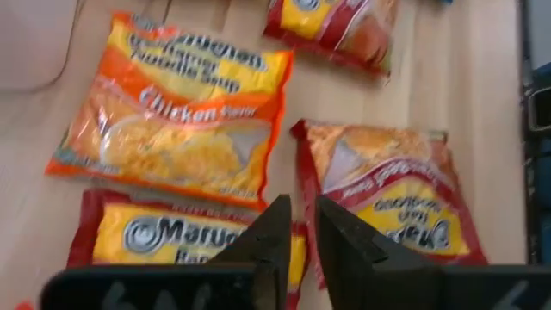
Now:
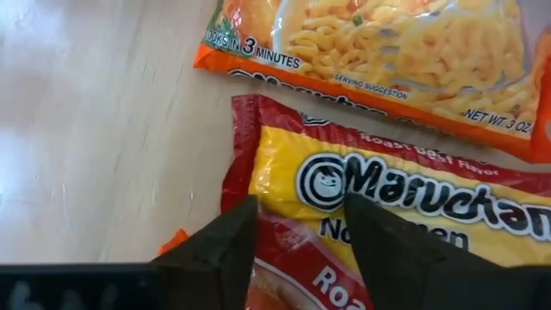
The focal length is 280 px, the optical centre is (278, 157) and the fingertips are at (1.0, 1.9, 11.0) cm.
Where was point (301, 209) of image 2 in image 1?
[127, 256]
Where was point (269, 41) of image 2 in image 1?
[97, 158]
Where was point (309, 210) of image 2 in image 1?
[132, 255]
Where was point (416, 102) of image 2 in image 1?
[191, 186]
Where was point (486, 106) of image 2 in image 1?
[228, 185]
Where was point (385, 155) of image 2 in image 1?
[185, 215]
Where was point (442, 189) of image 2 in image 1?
[221, 232]
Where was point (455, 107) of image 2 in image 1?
[213, 187]
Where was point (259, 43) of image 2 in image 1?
[91, 159]
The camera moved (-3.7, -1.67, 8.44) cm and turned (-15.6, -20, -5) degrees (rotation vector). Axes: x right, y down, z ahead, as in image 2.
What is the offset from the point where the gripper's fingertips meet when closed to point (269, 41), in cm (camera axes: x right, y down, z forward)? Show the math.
Same point in image 1: (97, 158)
Lens distortion: small
Corrected for the turn = (97, 158) rotated by (15.6, 20, 5) degrees = (214, 74)
Shift in x = 214 - 269 = -55 px
Pixels from centre = 214 - 278 = -64 px
Depth = (focal length * move right - pixels from centre * move ahead) / shift = (280 * (-3.7) - (-64) * 8.44) / (-55) = (-1036 - (-540.16)) / (-55) = -495.84 / (-55) = 9.0 cm
Right of the camera = (x - centre x) * depth / focal length = (269 - 278) * 9.0 / 280 = -0.3 cm
Down from the camera = (y - centre y) * depth / focal length = (41 - 157) * 9.0 / 280 = -3.7 cm
Offset = (right, down, depth) - fingertips = (-0.3, -3.7, 9.0) - (1.0, 1.9, 11.0) = (-1.3, -5.6, -2.0) cm
If I closed now, would that point be between the fingertips? no
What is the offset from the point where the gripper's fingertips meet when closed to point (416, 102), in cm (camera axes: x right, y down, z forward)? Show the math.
Same point in image 1: (191, 186)
Lens distortion: small
Corrected for the turn = (191, 186) rotated by (15.6, 20, 5) degrees = (293, 106)
Shift in x = 293 - 416 = -123 px
Pixels from centre = 293 - 278 = 15 px
Depth = (focal length * move right - pixels from centre * move ahead) / shift = (280 * (-3.7) - 15 * 8.44) / (-123) = (-1036 - 126.6) / (-123) = -1162.6 / (-123) = 9.5 cm
Right of the camera = (x - centre x) * depth / focal length = (416 - 278) * 9.5 / 280 = 4.7 cm
Down from the camera = (y - centre y) * depth / focal length = (102 - 157) * 9.5 / 280 = -1.9 cm
Offset = (right, down, depth) - fingertips = (4.7, -1.9, 9.5) - (1.0, 1.9, 11.0) = (3.7, -3.8, -1.5) cm
If I closed now, would that point be between the fingertips? no
